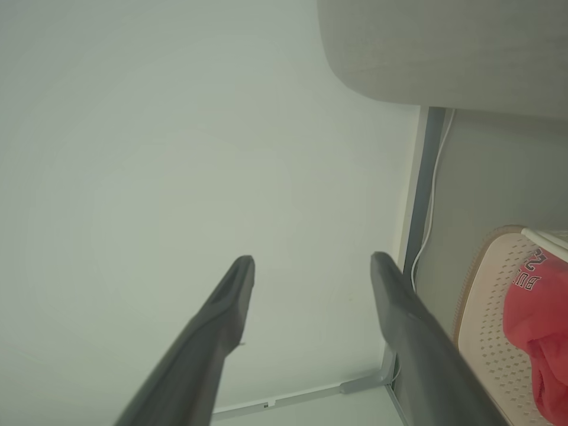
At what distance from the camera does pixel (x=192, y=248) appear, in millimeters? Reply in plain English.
From the viewpoint of this photo, pixel (x=192, y=248) is 716mm away.
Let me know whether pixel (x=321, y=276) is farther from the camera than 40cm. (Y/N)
Y
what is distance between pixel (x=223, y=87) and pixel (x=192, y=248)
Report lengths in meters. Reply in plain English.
A string stretched from pixel (x=223, y=87) to pixel (x=192, y=248) would measure 0.366m.
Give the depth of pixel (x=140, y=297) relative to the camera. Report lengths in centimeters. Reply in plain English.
From the viewpoint of this photo, pixel (x=140, y=297) is 73.6cm away.
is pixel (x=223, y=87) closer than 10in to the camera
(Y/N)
N
